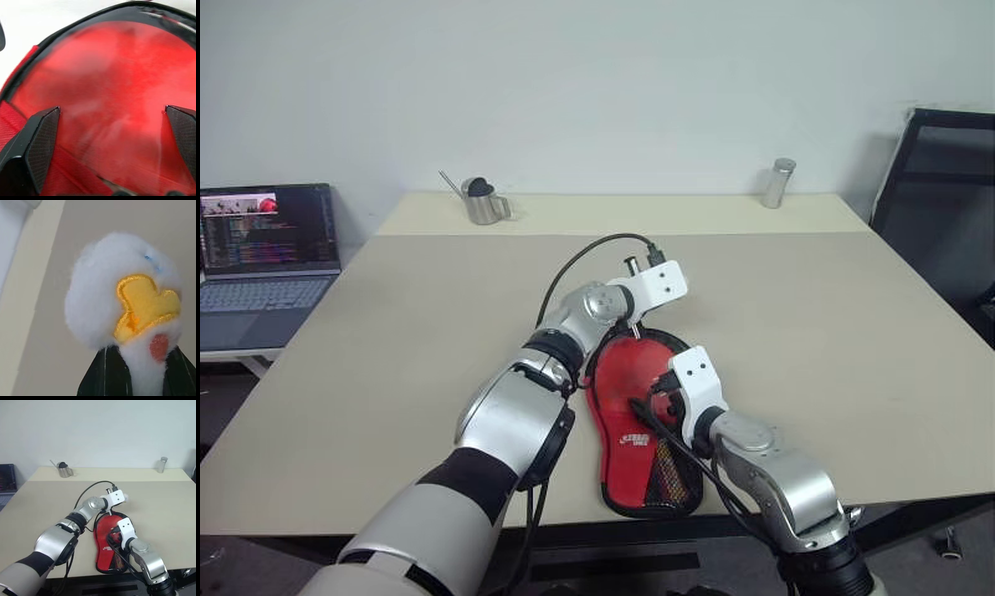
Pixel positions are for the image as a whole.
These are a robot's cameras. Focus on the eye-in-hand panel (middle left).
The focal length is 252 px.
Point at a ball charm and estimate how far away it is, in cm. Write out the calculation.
Position in the image: (124, 291)
Opposite edges: (68, 326), (174, 348)
Size in pixels = sqrt((174 - 68)**2 + (348 - 326)**2) = 108 px
Real size ~ 3.5 cm
Depth = focal length * real size / size in pixels = 252 * 3.5 / 108 = 8.2 cm
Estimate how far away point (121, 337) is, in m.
0.074
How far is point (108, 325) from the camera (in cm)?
7.7
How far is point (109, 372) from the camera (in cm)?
6.7
